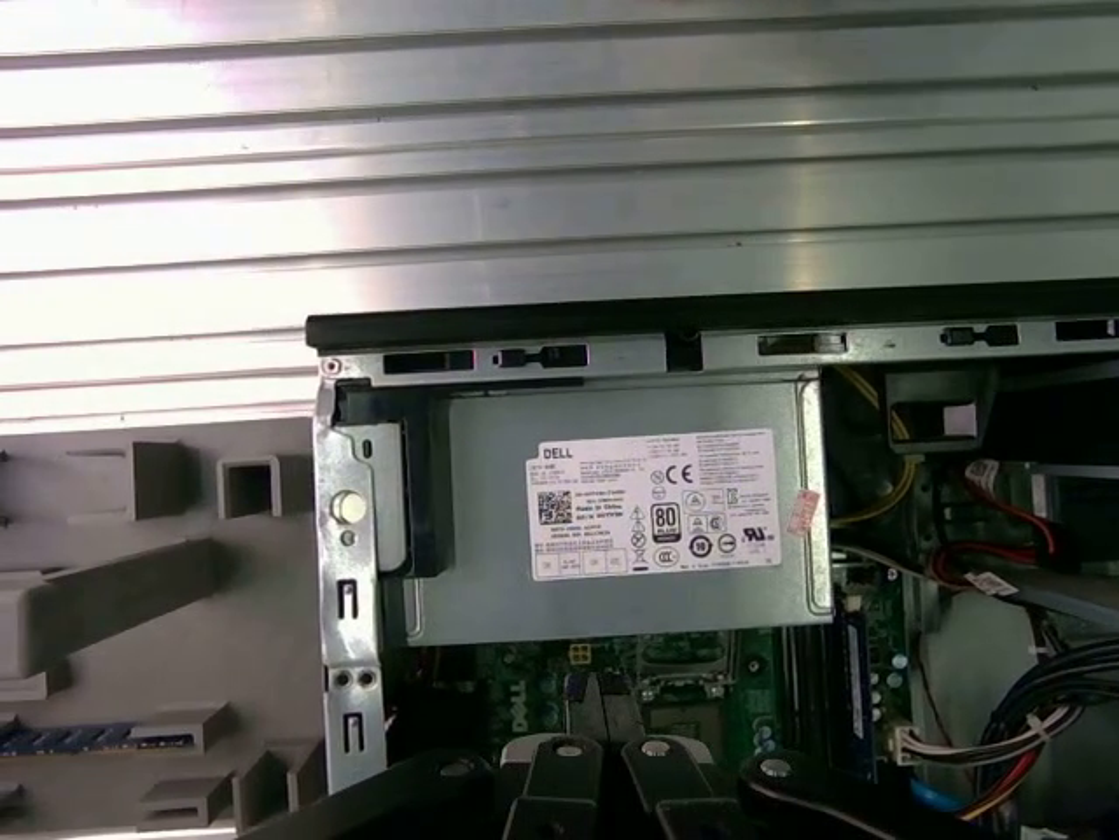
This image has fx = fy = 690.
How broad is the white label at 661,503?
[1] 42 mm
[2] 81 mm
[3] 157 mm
[1] 42 mm
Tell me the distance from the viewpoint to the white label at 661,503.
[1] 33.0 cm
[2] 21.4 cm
[2] 21.4 cm
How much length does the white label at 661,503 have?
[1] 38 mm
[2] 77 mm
[2] 77 mm
